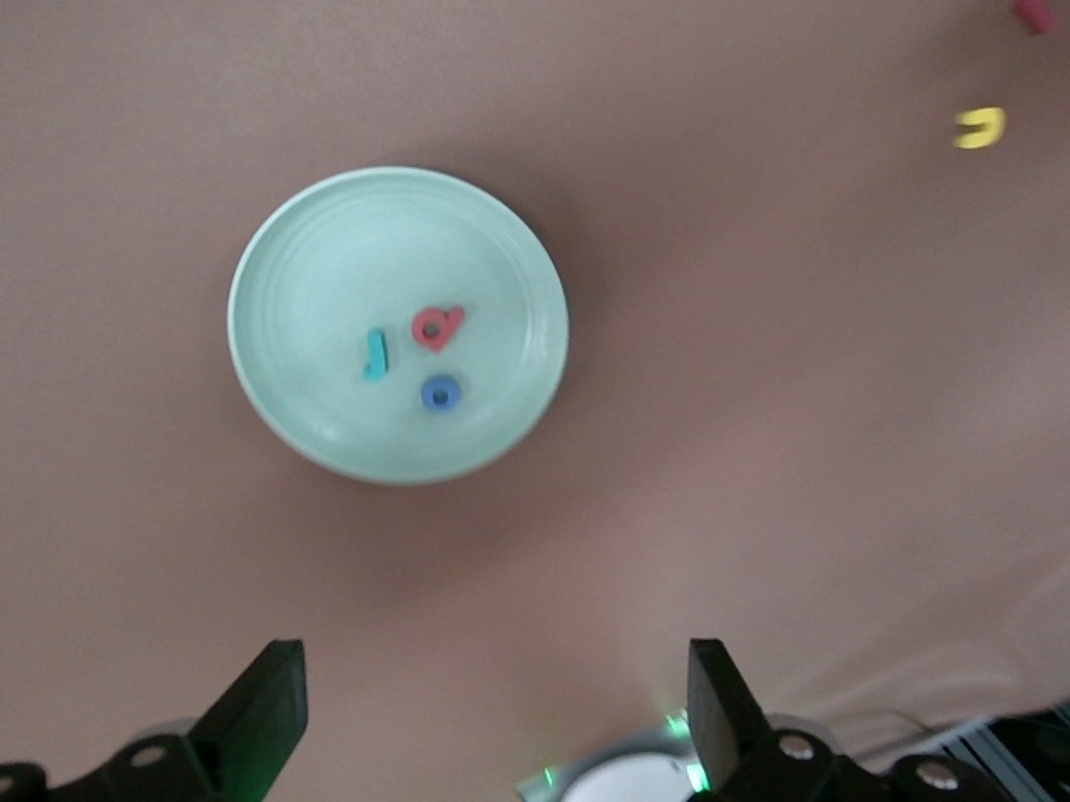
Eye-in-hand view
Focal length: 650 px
Input: need width of the green plate at (377, 246)
(in cm) No need to be exact. Return JSON.
Output: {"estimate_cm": 20}
